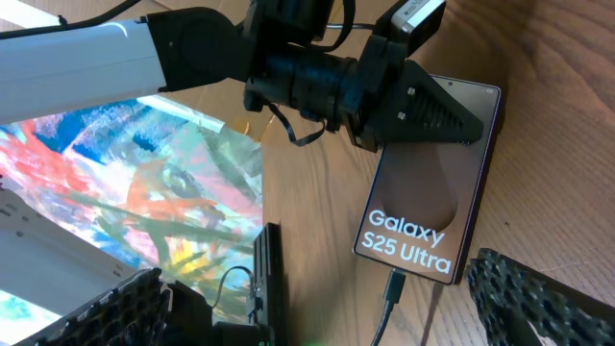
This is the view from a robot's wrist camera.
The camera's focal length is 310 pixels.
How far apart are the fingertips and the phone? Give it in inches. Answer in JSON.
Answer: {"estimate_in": 6.9}
